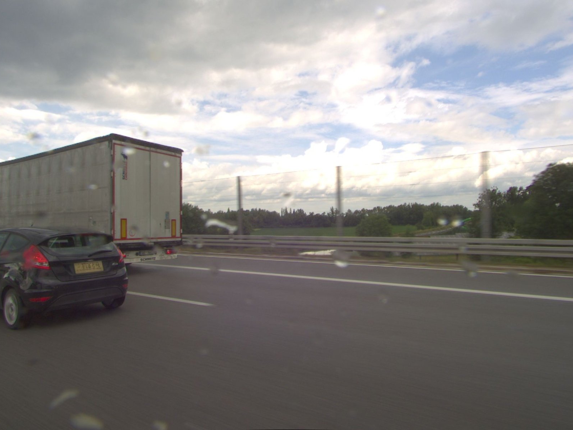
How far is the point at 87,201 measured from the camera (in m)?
10.8

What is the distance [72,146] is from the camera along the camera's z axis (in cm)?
1125

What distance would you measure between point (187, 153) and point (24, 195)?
6.99 m

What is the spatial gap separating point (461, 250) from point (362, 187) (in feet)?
16.5

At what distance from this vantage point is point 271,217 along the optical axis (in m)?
18.5

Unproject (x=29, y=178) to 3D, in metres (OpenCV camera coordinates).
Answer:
(-9.34, -1.26, 12.83)

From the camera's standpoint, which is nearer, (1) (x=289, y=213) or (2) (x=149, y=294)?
(2) (x=149, y=294)

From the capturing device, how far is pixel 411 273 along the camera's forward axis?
1080 cm

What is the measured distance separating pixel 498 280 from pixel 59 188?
13.6 metres

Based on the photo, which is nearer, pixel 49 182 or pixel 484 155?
pixel 49 182

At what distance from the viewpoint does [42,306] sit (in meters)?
4.54

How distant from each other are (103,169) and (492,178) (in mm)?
13348

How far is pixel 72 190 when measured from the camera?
11295 millimetres

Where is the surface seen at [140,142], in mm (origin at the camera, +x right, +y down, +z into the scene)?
(-4002, -1922, 9719)

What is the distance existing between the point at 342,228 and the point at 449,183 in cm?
495

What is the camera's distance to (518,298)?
710cm

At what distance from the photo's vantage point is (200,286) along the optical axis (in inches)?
345

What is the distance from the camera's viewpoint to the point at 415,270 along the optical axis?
11520 mm

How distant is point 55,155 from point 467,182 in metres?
14.9

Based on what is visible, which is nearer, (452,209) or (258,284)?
(258,284)

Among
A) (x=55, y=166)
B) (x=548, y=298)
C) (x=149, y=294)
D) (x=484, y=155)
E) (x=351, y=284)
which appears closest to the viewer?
(x=149, y=294)

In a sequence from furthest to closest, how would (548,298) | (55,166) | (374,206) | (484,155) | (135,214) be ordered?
(374,206)
(484,155)
(55,166)
(135,214)
(548,298)

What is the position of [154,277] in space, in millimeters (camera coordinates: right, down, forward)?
(-1946, 890, 5170)
